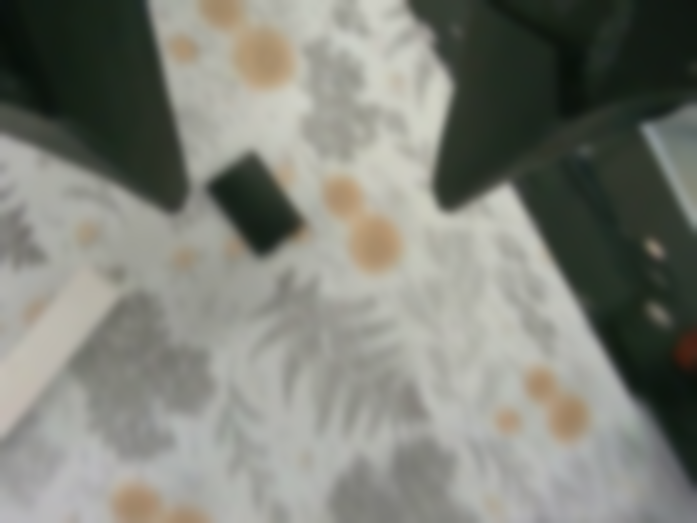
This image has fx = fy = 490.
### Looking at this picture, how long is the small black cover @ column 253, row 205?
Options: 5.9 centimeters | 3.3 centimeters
5.9 centimeters

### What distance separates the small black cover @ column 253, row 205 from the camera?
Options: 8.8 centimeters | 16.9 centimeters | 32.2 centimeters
32.2 centimeters

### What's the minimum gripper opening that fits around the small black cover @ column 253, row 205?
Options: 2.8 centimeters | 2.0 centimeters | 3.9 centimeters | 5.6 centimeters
3.9 centimeters

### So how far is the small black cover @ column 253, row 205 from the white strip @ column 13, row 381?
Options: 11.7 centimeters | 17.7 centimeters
17.7 centimeters

